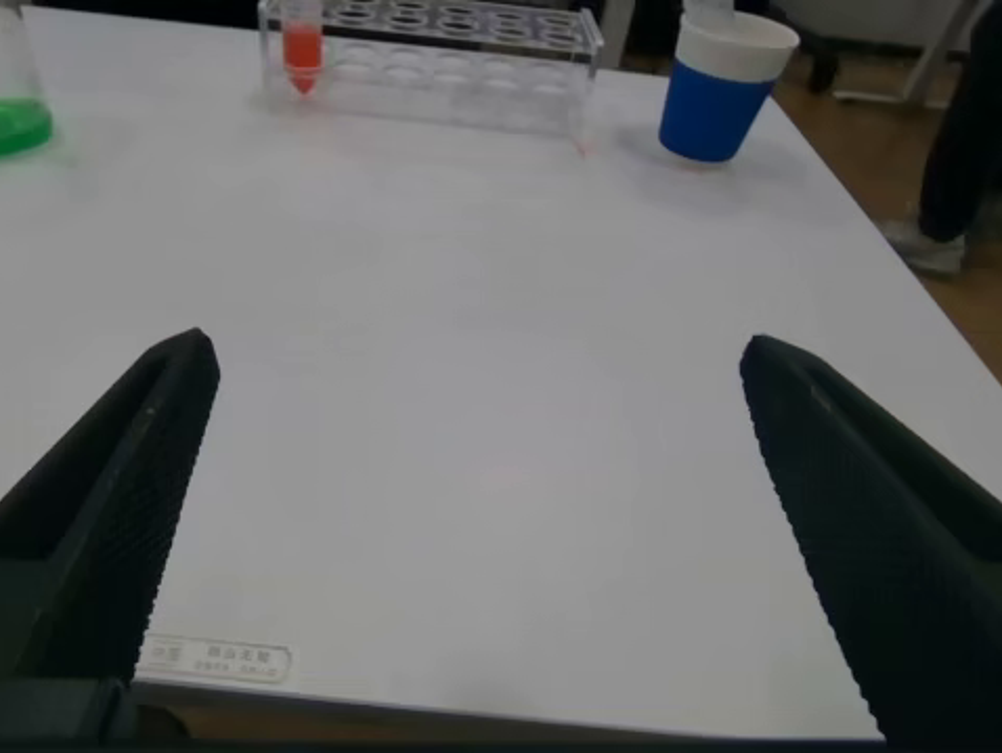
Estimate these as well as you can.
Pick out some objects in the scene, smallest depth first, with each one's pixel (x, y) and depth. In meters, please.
- blue and white paper cup: [724, 74], 0.446 m
- clear container with red liquid: [453, 61], 0.562 m

